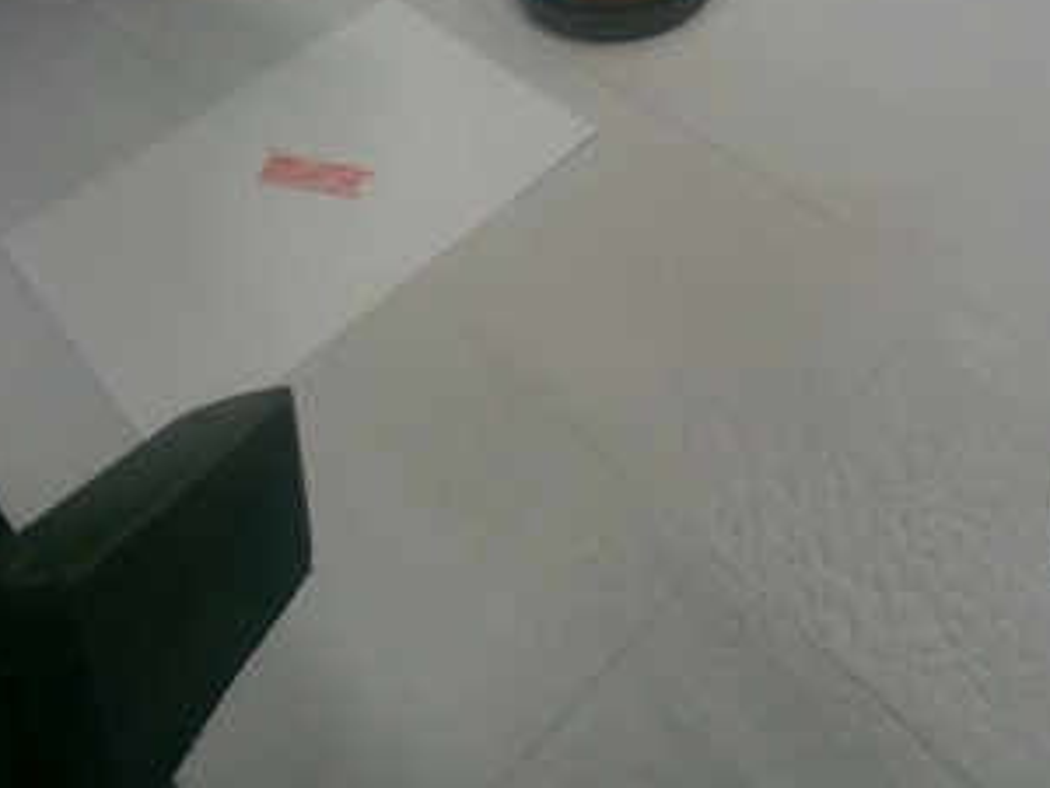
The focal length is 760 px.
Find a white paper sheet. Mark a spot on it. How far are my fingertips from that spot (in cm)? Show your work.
Where the fingertips would meet: pixel (671, 410), depth ~ 11.2 cm
White paper sheet: pixel (201, 271), depth ~ 21.3 cm
Ahead = object depth - fingertip depth = 21.3 - 11.2 = 10.1 cm
Right of the fingertips ~ -12.4 cm
Down from the fingertips ~ -3.3 cm
Distance = sqrt(ahead**2 + right**2 + down**2) = sqrt(10.1**2 + (-12.4)**2 + (-3.3)**2) = 16.3 cm
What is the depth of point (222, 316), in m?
0.205
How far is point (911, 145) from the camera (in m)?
0.218
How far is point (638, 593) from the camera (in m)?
0.162
